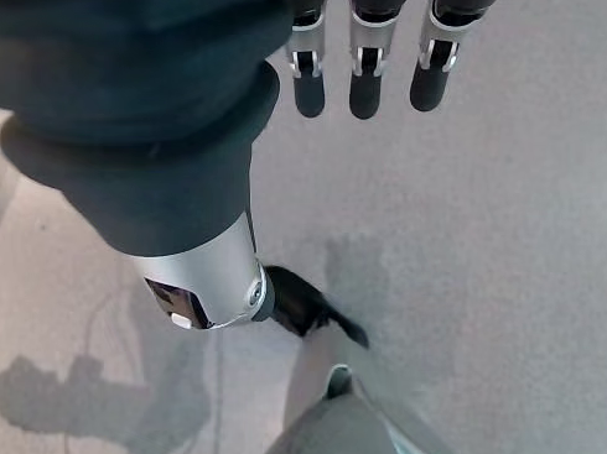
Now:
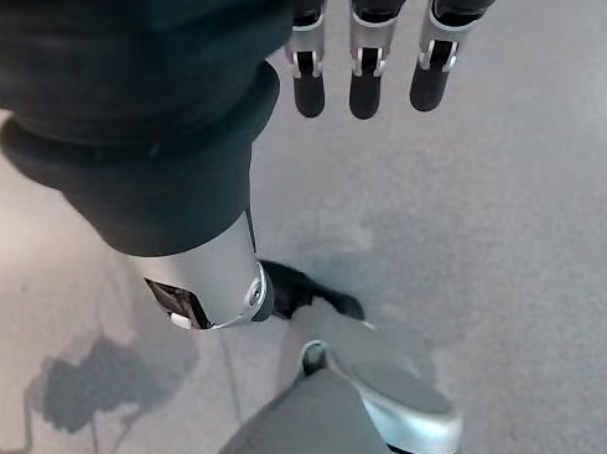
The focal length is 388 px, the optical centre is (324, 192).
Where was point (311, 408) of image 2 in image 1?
[366, 437]
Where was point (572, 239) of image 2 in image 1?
[584, 331]
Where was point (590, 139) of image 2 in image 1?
out of view
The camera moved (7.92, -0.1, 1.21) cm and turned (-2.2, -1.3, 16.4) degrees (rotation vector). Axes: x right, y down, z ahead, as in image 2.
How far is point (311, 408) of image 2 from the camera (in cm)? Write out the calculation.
Match in image 1: (366, 437)
Lens distortion: small
Without the rotation = (366, 437) rotated by (2.2, 1.3, -16.4) degrees = (438, 395)
Shift in x = 438 - 311 = 127 px
Pixels from centre = 438 - 324 = 114 px
Depth = (focal length * move right - pixels from centre * move ahead) / shift = (388 * 7.92 - 114 * 1.21) / 127 = (3072.96 - 137.94) / 127 = 2935.02 / 127 = 23.1 cm
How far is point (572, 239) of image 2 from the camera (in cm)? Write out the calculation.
Match in image 1: (584, 331)
Lens distortion: small
Without the rotation = (584, 331) rotated by (2.2, 1.3, -16.4) degrees = (621, 236)
Shift in x = 621 - 572 = 49 px
Pixels from centre = 621 - 324 = 297 px
Depth = (focal length * move right - pixels from centre * move ahead) / shift = (388 * 7.92 - 297 * 1.21) / 49 = (3072.96 - 359.37) / 49 = 2713.59 / 49 = 55.4 cm
